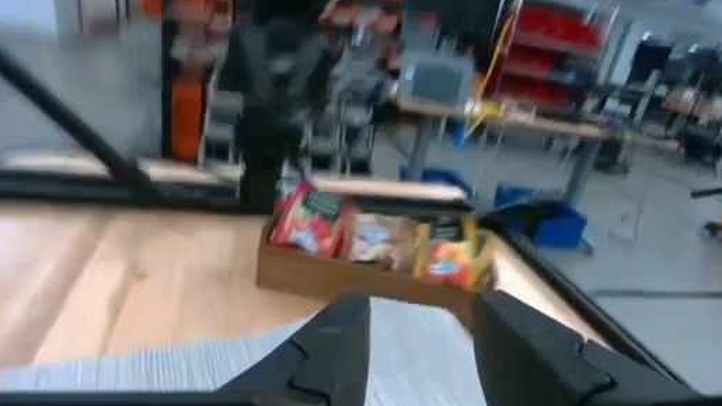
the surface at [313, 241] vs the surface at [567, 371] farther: The surface at [313, 241]
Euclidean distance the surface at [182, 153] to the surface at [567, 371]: 2.64 metres
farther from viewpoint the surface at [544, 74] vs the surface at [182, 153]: The surface at [544, 74]
